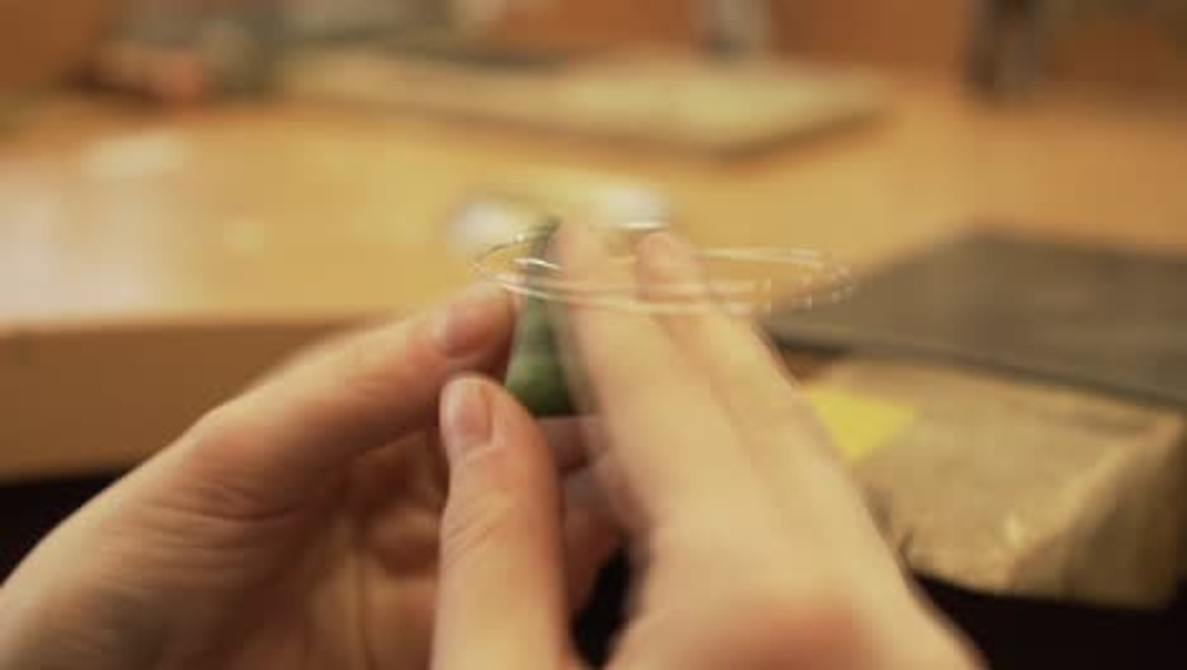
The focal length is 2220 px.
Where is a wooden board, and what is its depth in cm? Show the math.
Pixel: (604, 95)
Edge pixels: (285, 79), (878, 110)
Size in the image = sqrt((878 - 285)**2 + (110 - 79)**2) = 594 px
Real size ~ 28.0 cm
Distance = focal length * real size / size in the image = 2220 * 28.0 / 594 = 104.6 cm
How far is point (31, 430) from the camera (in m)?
0.708
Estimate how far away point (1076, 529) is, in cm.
58.6
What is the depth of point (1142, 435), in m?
0.633
